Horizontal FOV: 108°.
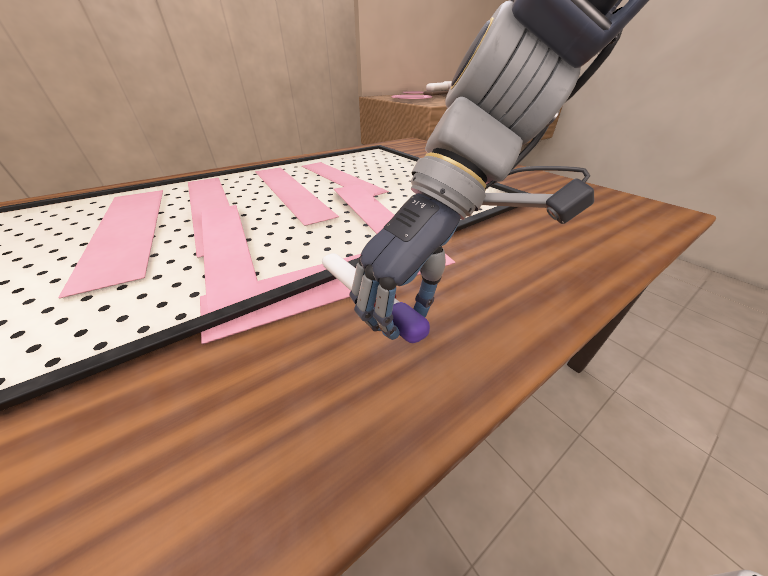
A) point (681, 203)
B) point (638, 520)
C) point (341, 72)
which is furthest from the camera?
point (341, 72)

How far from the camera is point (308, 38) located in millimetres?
2078

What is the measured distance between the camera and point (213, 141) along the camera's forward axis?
6.767 ft

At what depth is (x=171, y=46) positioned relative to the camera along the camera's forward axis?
1.706 meters

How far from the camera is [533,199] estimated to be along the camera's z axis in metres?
0.208

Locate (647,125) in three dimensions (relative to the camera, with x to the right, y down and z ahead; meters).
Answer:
(1.756, -1.083, 1.849)

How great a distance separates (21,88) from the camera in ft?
4.844

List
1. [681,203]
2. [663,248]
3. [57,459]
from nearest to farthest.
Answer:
[57,459]
[663,248]
[681,203]

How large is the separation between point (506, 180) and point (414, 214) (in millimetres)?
972

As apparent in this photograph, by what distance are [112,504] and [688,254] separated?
2917mm

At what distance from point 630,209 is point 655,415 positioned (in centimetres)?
85.1

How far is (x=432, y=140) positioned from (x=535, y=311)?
381mm

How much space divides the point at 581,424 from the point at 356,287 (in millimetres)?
1244

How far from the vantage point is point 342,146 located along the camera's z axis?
2.651m

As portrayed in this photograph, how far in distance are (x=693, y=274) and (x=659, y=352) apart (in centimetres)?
95.0

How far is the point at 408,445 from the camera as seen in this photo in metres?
0.315

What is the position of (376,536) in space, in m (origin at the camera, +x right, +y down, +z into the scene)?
(-0.007, 0.235, 0.262)

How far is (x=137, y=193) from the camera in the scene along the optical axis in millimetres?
911

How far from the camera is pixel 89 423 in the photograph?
0.335 metres

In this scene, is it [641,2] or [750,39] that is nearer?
[641,2]

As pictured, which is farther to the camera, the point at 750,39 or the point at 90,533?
the point at 750,39

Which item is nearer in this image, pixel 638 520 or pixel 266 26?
pixel 638 520

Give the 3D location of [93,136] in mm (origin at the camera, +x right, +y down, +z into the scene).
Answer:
(-1790, -933, 1709)
